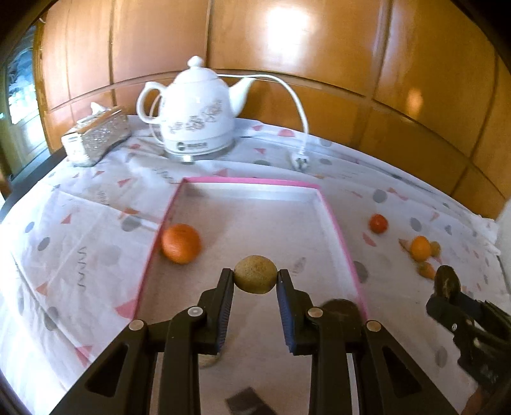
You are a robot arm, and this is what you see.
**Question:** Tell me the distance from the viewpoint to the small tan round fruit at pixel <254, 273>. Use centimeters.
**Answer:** Maybe 11.0 cm.

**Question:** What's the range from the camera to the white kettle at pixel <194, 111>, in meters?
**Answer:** Looks like 0.273 m.

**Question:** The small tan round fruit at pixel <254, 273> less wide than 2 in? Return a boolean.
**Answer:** true

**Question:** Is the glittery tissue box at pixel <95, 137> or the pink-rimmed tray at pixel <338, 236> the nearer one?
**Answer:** I'd say the pink-rimmed tray.

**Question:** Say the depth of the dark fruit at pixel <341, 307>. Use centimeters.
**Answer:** Around 14.1 cm.

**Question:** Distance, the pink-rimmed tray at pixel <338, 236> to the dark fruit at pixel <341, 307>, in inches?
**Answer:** About 3.1 in, straight-line.

